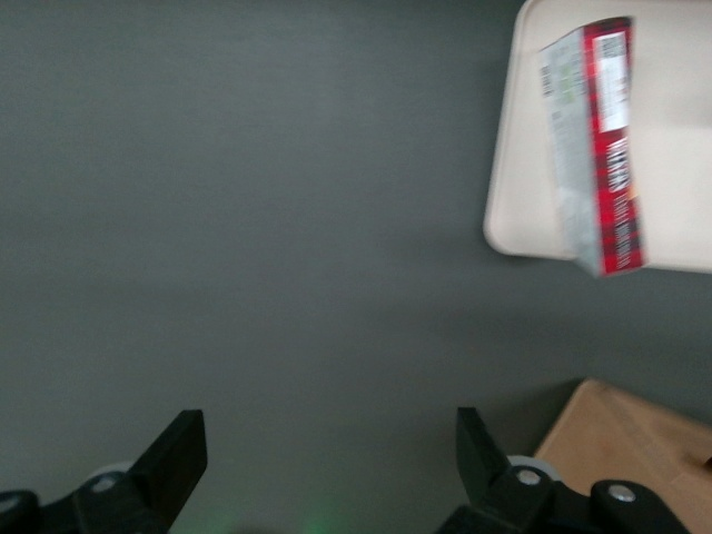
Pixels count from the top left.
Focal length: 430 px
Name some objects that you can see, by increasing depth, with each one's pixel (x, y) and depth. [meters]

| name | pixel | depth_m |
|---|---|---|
| red and white box | [585, 73] | 0.338 |
| white plastic tray | [670, 132] | 0.442 |
| brown wooden box | [603, 432] | 0.470 |

